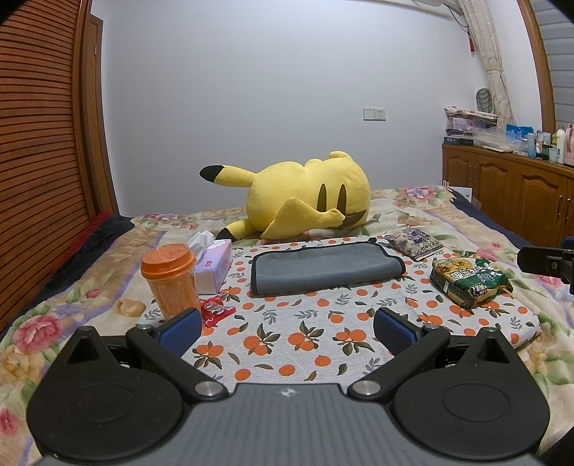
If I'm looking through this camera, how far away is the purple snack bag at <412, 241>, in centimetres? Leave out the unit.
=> 59.5
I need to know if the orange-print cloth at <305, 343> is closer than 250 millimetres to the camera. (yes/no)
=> No
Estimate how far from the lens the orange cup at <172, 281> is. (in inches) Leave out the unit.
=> 13.0
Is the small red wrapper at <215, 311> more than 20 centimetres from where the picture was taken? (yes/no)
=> Yes
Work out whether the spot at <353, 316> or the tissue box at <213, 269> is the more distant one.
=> tissue box at <213, 269>
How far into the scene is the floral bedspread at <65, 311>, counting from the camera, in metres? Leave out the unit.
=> 0.404
